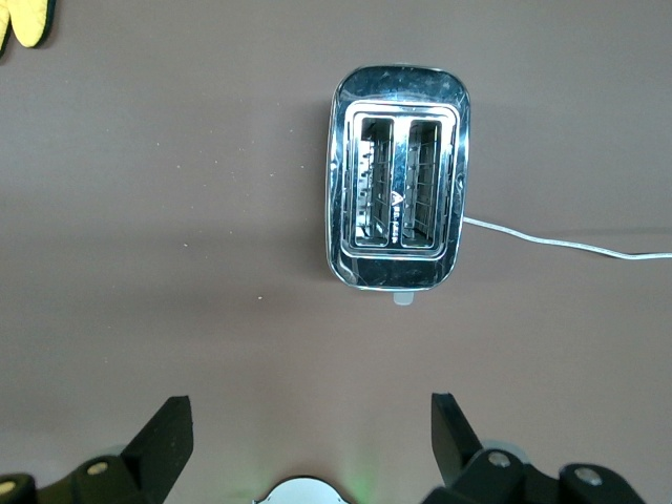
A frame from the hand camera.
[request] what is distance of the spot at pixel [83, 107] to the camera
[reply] 59.5cm.
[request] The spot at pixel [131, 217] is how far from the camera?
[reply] The depth is 62.7cm.
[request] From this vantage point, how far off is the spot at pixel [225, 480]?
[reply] About 71.6cm from the camera.
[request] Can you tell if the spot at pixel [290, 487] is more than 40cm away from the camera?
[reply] Yes.
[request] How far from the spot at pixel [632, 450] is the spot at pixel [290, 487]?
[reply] Roughly 61.1cm in a straight line.
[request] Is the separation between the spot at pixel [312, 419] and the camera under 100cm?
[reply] Yes.
